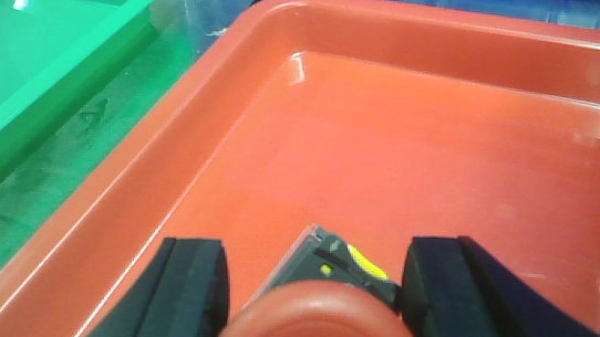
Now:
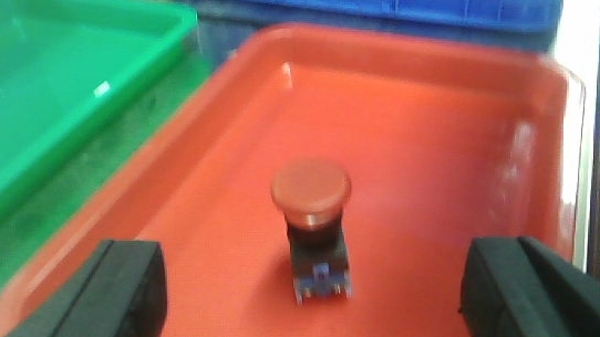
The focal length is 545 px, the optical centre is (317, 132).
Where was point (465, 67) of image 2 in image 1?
[580, 64]
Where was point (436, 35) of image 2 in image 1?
[517, 6]
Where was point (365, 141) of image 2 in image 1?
[423, 186]
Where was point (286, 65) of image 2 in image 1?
[297, 52]
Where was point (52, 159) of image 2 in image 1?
out of view
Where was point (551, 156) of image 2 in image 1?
out of view
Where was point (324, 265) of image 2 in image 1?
out of view
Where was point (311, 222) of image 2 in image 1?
out of view
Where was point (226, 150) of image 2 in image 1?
[203, 196]
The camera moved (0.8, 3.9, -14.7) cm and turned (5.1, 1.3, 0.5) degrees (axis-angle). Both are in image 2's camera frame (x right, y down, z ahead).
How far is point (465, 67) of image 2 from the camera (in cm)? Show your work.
Same point in image 1: (580, 64)
Lens distortion: small
With the camera's turn undone = (580, 64) rotated by (-5.1, -1.3, -0.5) degrees = (563, 111)
Shift in x = 563 - 465 = 98 px
Pixels from centre = 563 - 317 = 246 px
Depth = (focal length * move right - pixels from centre * move ahead) / shift = (545 * 0.8 - 246 * (-14.7)) / 98 = (436 - (-3616.2)) / 98 = 4052.2 / 98 = 41.3 cm
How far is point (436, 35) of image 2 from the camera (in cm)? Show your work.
Same point in image 1: (517, 6)
Lens distortion: small
With the camera's turn undone = (517, 6) rotated by (-5.1, -1.3, -0.5) degrees = (499, 55)
Shift in x = 499 - 436 = 63 px
Pixels from centre = 499 - 317 = 182 px
Depth = (focal length * move right - pixels from centre * move ahead) / shift = (545 * 0.8 - 182 * (-14.7)) / 63 = (436 - (-2675.4)) / 63 = 3111.4 / 63 = 49.4 cm
